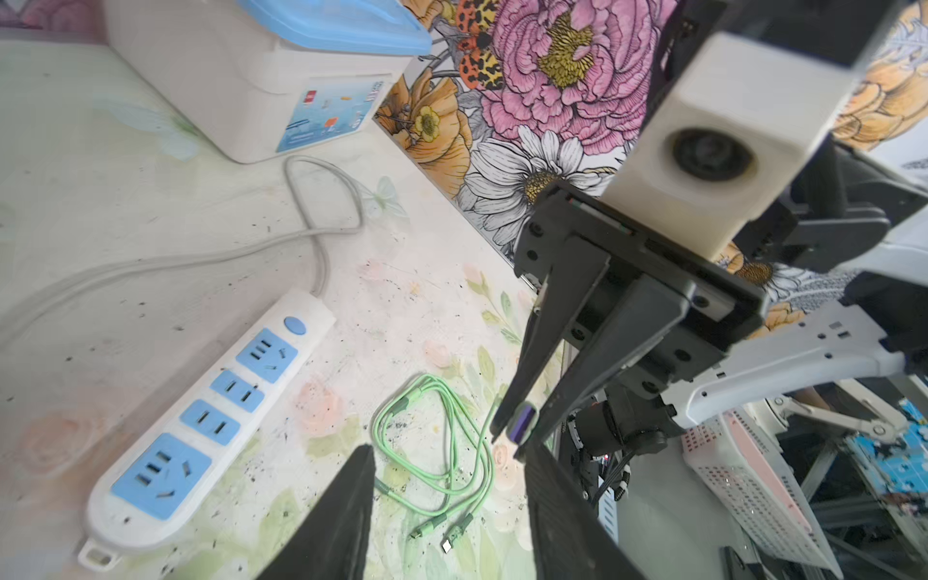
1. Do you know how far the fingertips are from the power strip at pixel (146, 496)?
210 mm
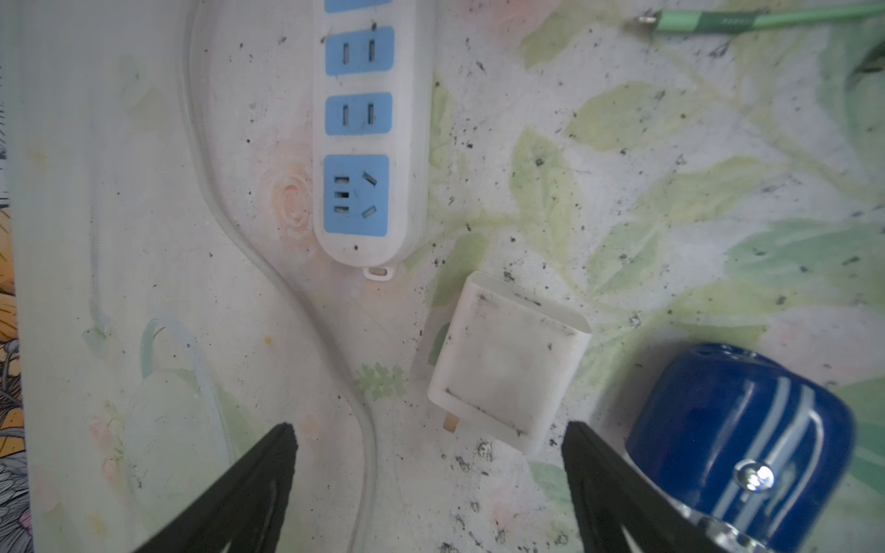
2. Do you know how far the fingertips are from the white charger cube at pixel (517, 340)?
55 mm
